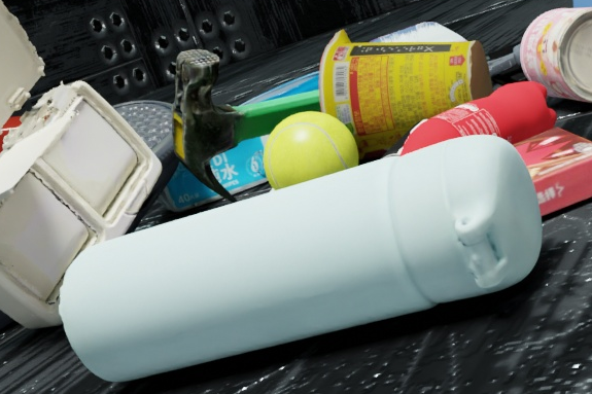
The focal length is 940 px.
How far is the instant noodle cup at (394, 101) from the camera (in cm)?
71.2
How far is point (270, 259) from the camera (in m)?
0.38
